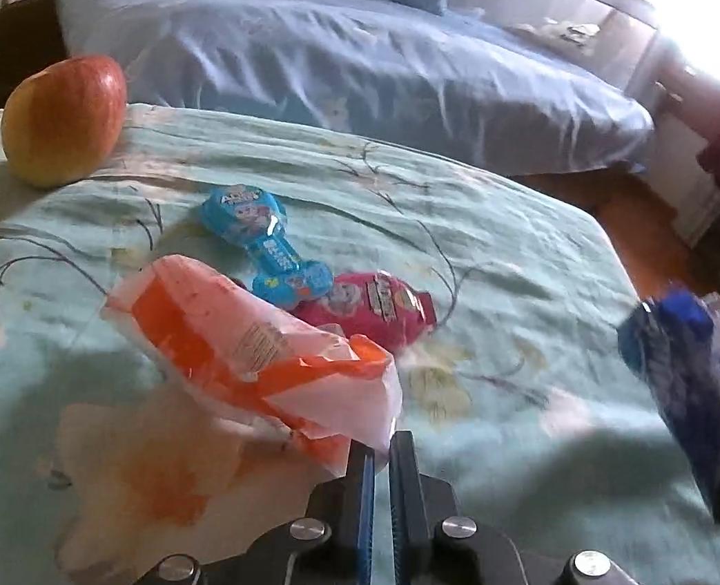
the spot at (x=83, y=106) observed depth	0.192 m
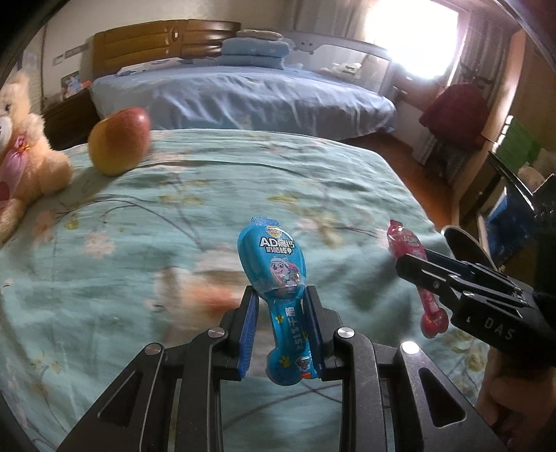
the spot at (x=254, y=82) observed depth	0.453 m
